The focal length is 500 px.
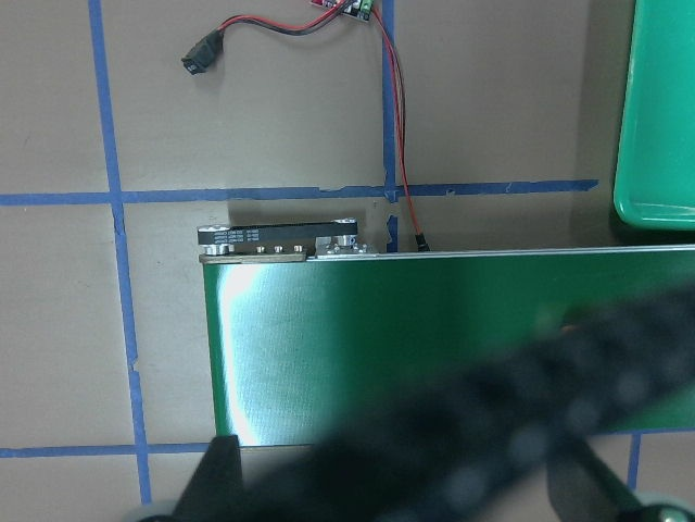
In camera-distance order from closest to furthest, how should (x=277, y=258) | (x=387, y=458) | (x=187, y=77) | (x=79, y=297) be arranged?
(x=387, y=458) < (x=277, y=258) < (x=187, y=77) < (x=79, y=297)

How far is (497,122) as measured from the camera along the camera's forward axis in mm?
433

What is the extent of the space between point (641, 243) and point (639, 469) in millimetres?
227

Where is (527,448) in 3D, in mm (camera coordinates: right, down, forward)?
(75, 79, 215)

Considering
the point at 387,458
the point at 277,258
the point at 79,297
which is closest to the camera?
the point at 387,458

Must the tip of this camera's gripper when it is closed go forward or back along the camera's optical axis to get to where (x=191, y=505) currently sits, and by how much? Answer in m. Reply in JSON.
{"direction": "back", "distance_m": 0.049}

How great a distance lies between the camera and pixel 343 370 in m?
0.40

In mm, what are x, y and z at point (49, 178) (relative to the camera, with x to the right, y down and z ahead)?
(-258, -72, 431)

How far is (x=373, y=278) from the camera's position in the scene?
0.38m

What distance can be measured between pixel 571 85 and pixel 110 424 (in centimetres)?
51.6

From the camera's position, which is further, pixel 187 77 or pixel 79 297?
pixel 79 297

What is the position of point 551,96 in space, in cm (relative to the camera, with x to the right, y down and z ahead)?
(17.2, -14.3, 43.0)

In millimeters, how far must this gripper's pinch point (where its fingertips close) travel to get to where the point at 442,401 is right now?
45

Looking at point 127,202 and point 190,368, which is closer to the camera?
point 127,202

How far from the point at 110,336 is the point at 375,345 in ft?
0.81

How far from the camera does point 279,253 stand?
0.38 m

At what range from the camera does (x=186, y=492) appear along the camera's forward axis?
0.379ft

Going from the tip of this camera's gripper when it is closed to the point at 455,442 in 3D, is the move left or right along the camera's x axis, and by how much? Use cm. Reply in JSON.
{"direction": "right", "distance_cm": 2.6}

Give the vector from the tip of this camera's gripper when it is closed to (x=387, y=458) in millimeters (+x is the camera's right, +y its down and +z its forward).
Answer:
(0, 8, 8)

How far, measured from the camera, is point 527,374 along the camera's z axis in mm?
232

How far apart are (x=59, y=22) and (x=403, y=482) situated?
44.4cm

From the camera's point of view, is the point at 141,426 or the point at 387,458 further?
the point at 141,426

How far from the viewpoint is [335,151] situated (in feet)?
1.42

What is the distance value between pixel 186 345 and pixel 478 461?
1.110 ft

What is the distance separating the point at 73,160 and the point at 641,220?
485 millimetres

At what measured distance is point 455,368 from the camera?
1.304ft

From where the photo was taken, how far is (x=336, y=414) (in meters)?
0.40
